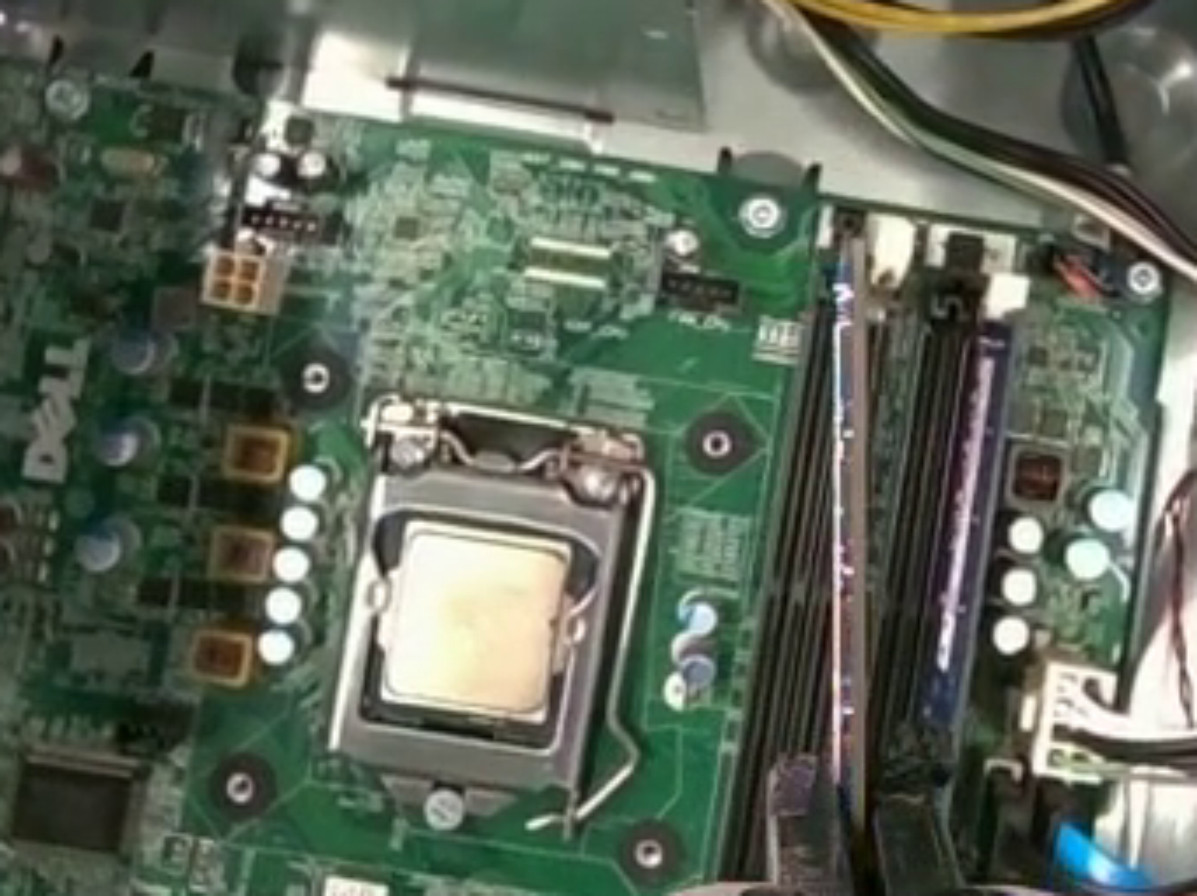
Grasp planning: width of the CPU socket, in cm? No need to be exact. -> Roughly 5 cm.
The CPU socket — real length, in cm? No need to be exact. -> Roughly 7 cm.
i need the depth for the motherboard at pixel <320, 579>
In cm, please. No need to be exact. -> Roughly 25 cm.
